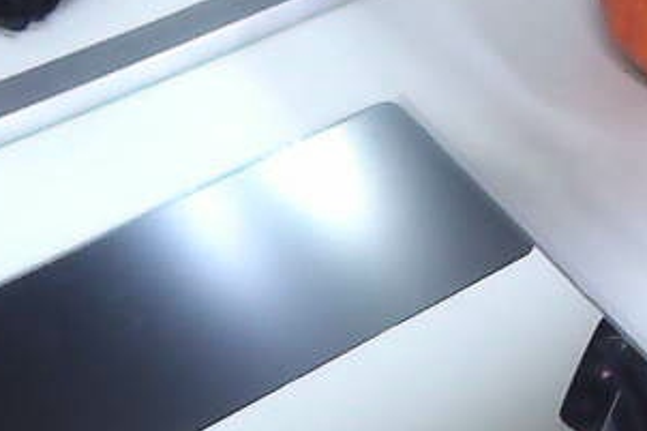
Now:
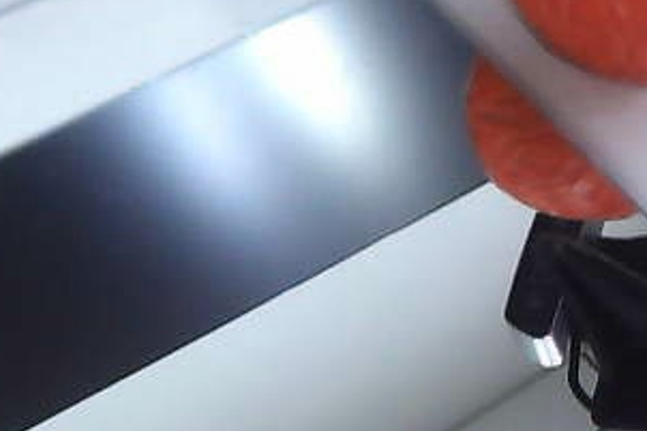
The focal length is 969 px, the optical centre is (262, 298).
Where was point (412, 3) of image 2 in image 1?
[410, 125]
